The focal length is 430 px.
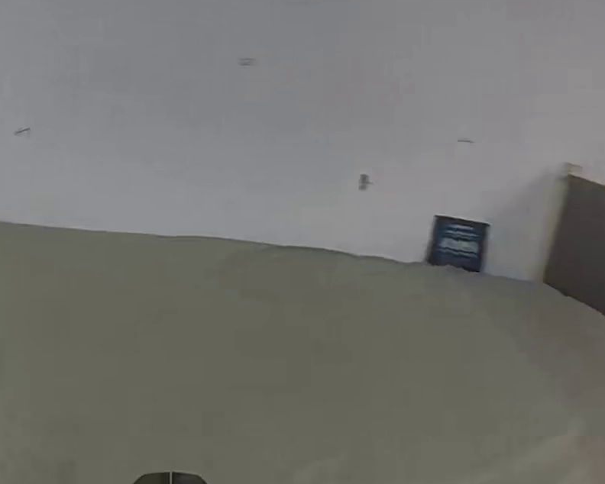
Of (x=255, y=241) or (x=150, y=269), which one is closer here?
(x=150, y=269)

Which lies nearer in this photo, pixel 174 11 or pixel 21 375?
pixel 21 375

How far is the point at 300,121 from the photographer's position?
3.662 ft

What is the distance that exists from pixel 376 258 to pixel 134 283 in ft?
2.123

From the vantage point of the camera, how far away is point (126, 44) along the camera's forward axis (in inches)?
40.41

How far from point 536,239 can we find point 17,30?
5.358 feet

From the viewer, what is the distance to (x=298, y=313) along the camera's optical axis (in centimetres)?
74.8

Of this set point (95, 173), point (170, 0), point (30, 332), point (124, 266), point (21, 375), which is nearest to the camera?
point (21, 375)

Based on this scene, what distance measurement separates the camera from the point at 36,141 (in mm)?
1071

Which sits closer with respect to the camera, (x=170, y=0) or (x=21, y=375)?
(x=21, y=375)

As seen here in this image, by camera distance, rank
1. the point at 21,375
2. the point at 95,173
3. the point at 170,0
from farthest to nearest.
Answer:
the point at 95,173 → the point at 170,0 → the point at 21,375

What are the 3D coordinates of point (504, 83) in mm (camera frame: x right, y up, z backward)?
(582, 437, -1114)

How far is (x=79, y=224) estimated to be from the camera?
1.142 metres

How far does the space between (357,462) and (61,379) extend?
0.360m

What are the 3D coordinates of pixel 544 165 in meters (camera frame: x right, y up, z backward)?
(0.722, 0.233, -1.178)

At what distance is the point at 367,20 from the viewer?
105.4 cm

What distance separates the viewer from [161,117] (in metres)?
1.086

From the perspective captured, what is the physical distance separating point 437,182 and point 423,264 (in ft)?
0.740

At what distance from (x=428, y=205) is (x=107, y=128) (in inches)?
35.59

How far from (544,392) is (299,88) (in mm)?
871

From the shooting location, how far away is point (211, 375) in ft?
1.713

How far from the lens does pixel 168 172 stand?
1125mm

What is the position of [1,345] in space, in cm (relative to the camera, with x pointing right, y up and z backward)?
(-40.7, -13.9, -48.1)
